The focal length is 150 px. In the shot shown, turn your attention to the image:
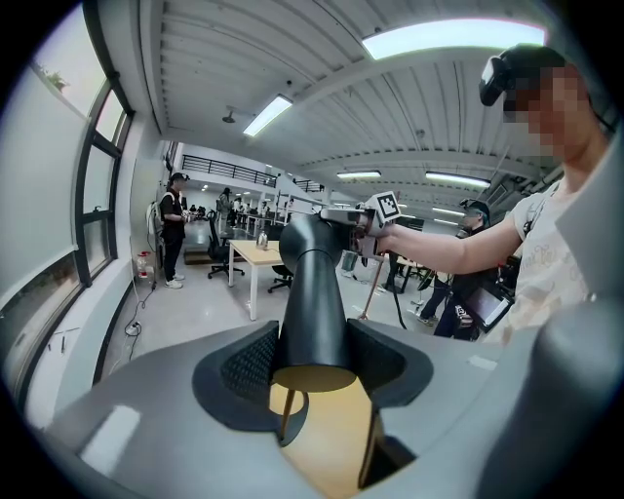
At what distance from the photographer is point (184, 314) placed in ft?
4.40

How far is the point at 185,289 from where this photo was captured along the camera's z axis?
1.76 meters

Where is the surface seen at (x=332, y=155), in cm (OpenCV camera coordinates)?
(57.2, -231.6, 319.2)

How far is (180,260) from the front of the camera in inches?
101.40

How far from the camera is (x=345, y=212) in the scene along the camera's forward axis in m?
0.32

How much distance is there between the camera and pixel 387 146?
7.369ft

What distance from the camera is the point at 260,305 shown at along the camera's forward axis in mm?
1909

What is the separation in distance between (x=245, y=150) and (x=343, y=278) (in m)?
4.07

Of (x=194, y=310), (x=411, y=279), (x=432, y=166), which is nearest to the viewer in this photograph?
(x=194, y=310)

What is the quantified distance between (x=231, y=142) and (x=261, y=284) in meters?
3.39

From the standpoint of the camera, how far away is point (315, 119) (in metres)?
1.92

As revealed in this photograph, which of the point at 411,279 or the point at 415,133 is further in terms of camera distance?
the point at 411,279

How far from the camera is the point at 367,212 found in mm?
319

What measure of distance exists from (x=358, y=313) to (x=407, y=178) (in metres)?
3.75

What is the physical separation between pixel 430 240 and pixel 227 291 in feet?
7.84

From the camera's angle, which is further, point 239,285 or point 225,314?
point 239,285

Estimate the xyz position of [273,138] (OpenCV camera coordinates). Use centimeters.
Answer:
(-77.7, -243.5, 270.9)

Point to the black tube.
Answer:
(313, 302)
